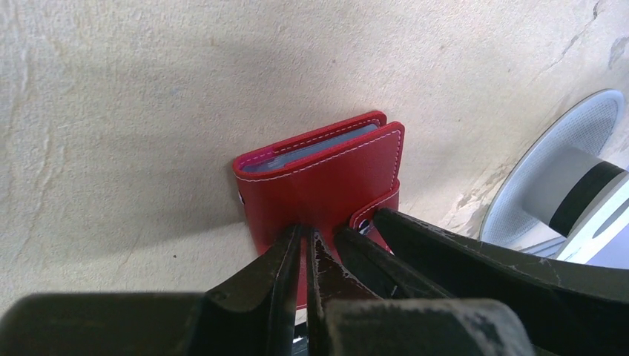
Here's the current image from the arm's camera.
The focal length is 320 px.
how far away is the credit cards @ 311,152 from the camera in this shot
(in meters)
0.138 meters
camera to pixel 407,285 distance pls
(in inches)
4.4 inches
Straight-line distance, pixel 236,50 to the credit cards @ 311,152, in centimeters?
5.1 centimeters
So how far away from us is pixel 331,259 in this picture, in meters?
0.101 meters
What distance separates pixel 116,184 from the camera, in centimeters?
10.9 centimeters
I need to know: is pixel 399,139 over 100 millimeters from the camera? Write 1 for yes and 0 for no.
1
